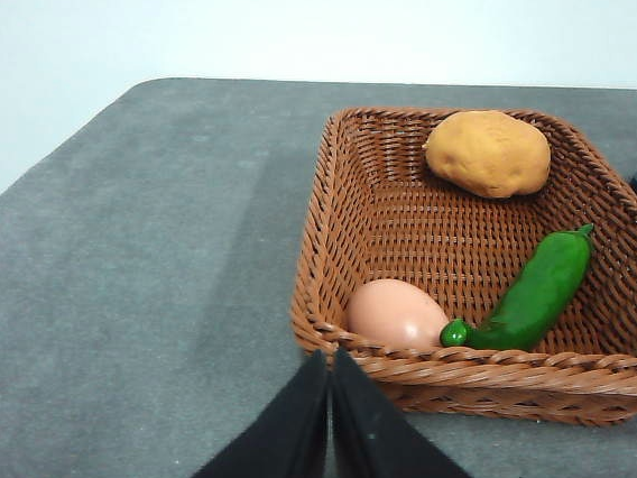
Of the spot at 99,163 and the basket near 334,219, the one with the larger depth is the spot at 99,163.
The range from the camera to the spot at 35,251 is 0.37 m.
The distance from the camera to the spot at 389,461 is 0.08 m.
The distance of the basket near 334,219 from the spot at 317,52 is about 0.47 m.
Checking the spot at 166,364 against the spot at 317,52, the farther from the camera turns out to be the spot at 317,52.
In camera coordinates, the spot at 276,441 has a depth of 0.08 m.
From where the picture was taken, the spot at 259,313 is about 0.32 m away.
